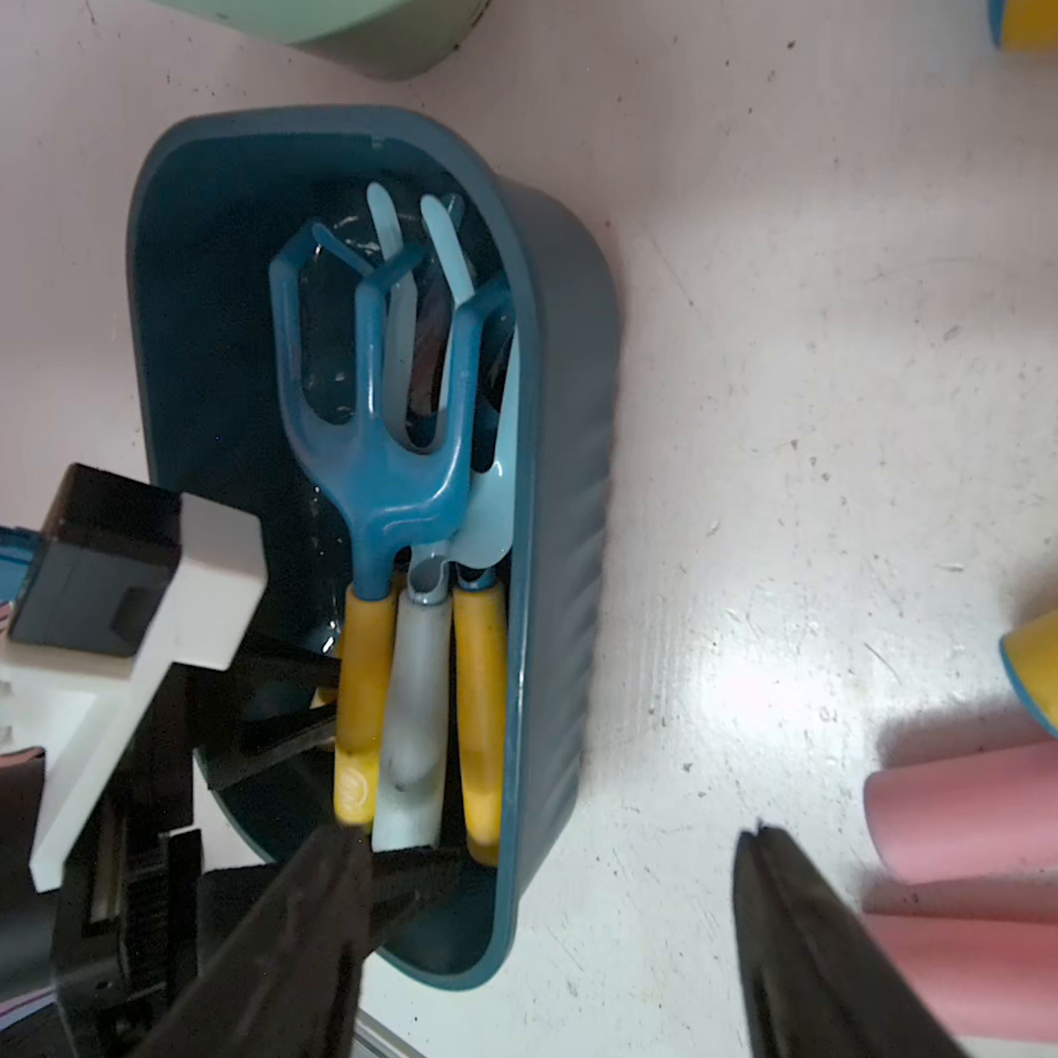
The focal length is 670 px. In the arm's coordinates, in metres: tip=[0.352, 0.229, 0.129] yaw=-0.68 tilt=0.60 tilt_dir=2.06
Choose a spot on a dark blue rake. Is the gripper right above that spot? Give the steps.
Dark blue rake: at (382, 480)
Going straight down, the gripper lands at: (785, 593)
Gap right in the image ≈ -0.118 m
Gap up in the image ≈ 0.024 m
Image right, in the arm's axes = (cos(yaw), sin(yaw)) = (cos(-0.68), sin(-0.68)) = (0.778, -0.629)
Image up, in the arm's axes = (-sin(yaw), cos(yaw)) = (0.629, 0.778)
Move = gap right × image right + gap up × image up = -0.118 × (0.778, -0.629) + 0.024 × (0.629, 0.778) = (-0.077, 0.093) m
Goal = tip + move = (0.352, 0.229) + (-0.077, 0.093) = (0.275, 0.322) m
Length of the move = √((-0.077)² + 0.093²) = 0.121 m
Lined up (within 0.02 m)? 0.121 ≥ 0.02, so no
